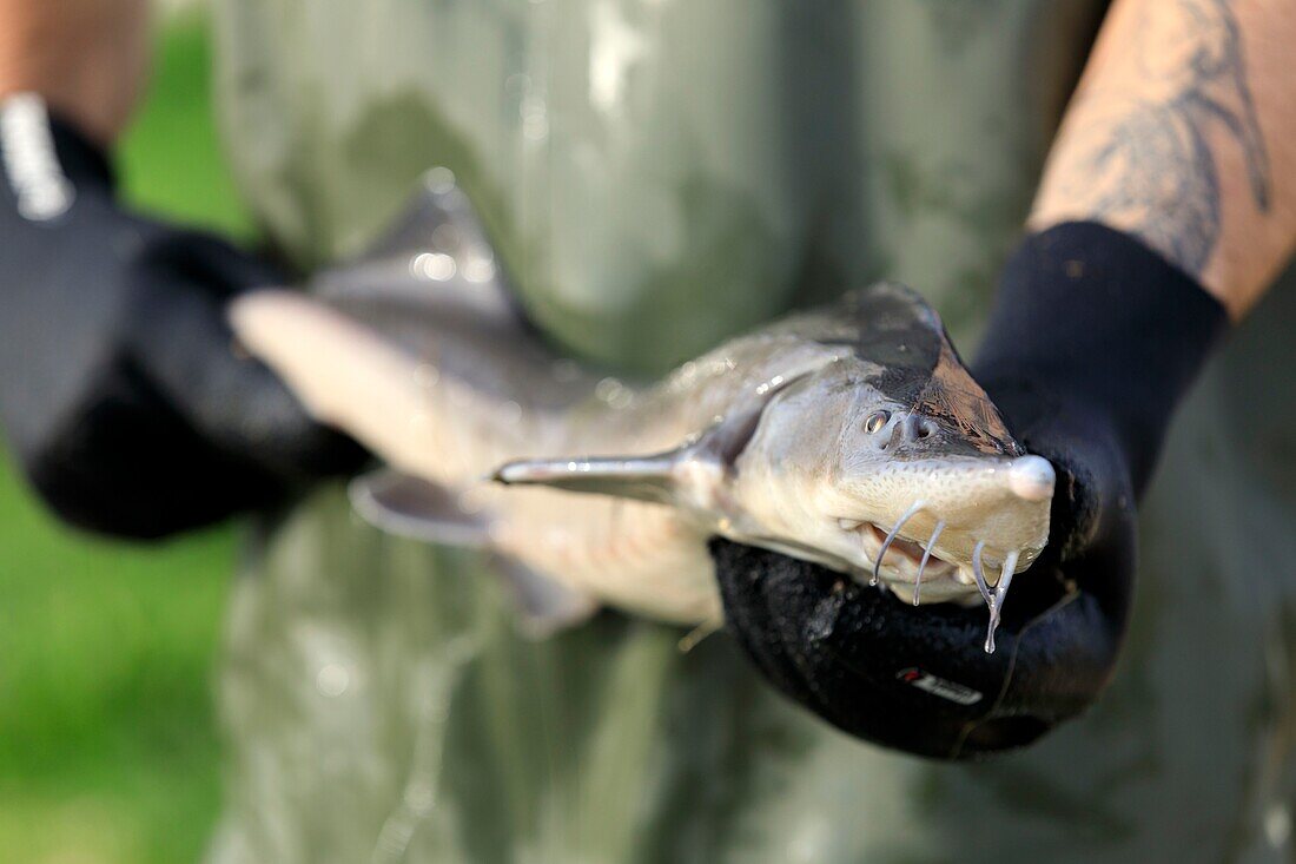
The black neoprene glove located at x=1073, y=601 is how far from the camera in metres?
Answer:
0.744 m.
